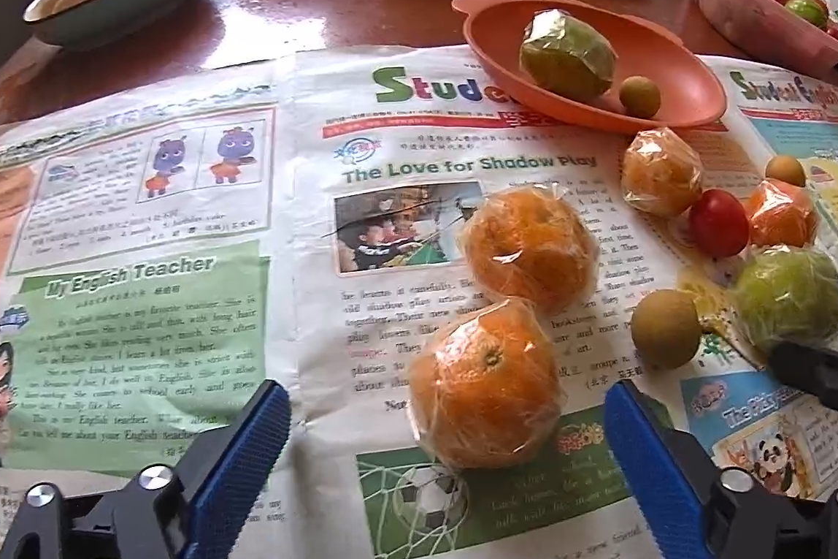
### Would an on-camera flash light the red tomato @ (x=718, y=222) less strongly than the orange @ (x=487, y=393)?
yes

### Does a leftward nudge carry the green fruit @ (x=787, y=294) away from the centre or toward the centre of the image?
toward the centre

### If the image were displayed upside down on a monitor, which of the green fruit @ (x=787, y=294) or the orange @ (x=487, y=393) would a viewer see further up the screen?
the orange

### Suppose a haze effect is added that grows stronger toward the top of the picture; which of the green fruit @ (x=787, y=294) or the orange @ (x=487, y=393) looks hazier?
the green fruit

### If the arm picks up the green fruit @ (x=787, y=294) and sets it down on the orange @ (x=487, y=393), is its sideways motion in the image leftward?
yes

